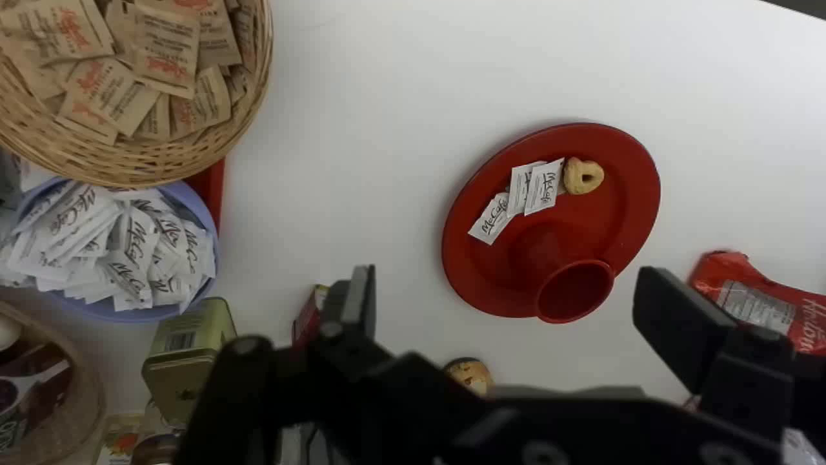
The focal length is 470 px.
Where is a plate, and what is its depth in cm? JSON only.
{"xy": [630, 185], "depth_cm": 52.9}
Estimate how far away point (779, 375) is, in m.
0.10
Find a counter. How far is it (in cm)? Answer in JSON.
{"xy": [349, 129], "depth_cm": 44.5}
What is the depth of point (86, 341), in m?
0.52
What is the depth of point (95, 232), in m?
0.39
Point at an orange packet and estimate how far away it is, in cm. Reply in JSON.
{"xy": [761, 307], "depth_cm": 59.9}
